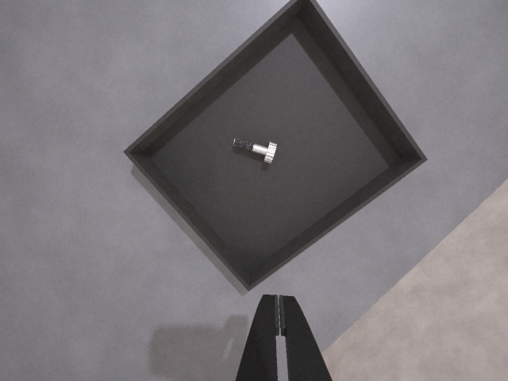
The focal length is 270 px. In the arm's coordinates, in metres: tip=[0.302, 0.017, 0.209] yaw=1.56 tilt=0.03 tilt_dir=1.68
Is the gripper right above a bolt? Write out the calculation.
Bolt: pixel (258, 148)
Spot straight below the gripper: (270, 225)
Gap right in the image ≈ -0.015 m
Gap up in the image ≈ 0.078 m
Image right, in the arm's axes = (cos(yaw), sin(yaw)) = (cos(1.56), sin(1.56)) = (0.011, 1.000)
Image up, in the arm's axes = (-sin(yaw), cos(yaw)) = (-1.000, 0.011)
Move = gap right × image right + gap up × image up = -0.015 × (0.011, 1.000) + 0.078 × (-1.000, 0.011) = (-0.078, -0.014) m
Target = tip + move = (0.302, 0.017) + (-0.078, -0.014) = (0.224, 0.003) m
Length of the move = √((-0.078)² + (-0.014)²) = 0.079 m
Lined up (within 0.02 m)? 0.079 ≥ 0.02, so no
